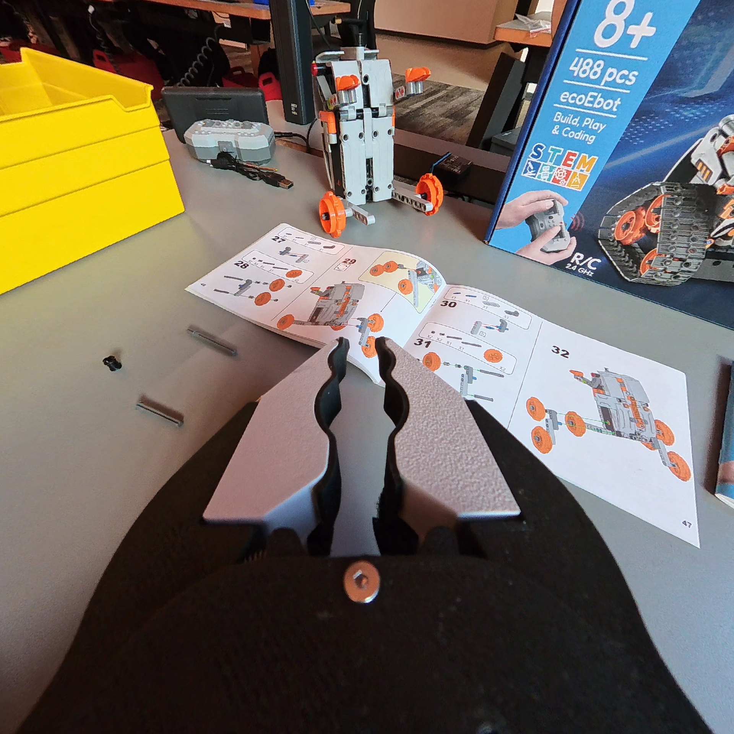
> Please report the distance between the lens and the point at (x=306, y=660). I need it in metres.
I'd say 0.042 metres.
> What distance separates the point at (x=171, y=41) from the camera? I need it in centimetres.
It's 192.9 centimetres away.
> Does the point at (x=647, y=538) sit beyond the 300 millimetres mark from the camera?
no
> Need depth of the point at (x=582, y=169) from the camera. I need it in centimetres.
Somewhere near 23.5 centimetres.
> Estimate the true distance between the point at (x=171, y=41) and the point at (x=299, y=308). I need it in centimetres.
The distance is about 286.7 centimetres.
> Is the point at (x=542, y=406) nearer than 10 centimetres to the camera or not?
no
